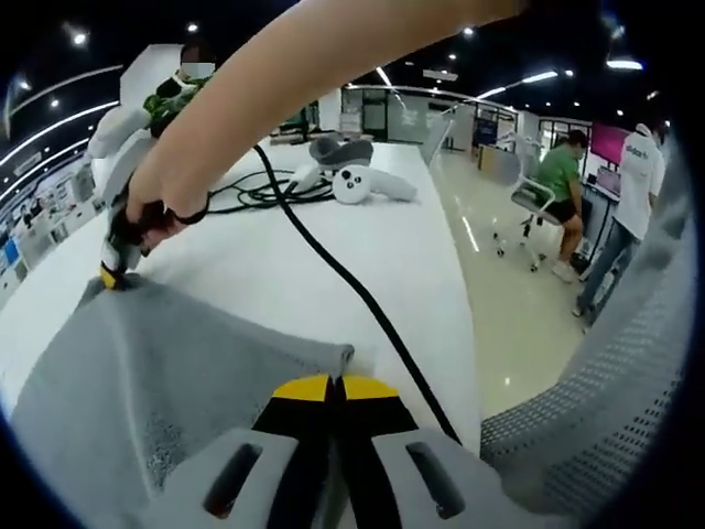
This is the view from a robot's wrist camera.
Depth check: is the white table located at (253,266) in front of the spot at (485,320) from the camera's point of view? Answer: yes
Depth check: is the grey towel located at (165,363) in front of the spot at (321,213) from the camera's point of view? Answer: yes
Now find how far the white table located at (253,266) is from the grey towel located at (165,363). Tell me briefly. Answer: The grey towel located at (165,363) and the white table located at (253,266) are 127 mm apart.
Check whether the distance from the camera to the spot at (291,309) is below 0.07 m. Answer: no
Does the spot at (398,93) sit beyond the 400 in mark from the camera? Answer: no
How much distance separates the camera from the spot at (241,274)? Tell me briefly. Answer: From the viewpoint of this photo, the spot at (241,274) is 207 mm away.
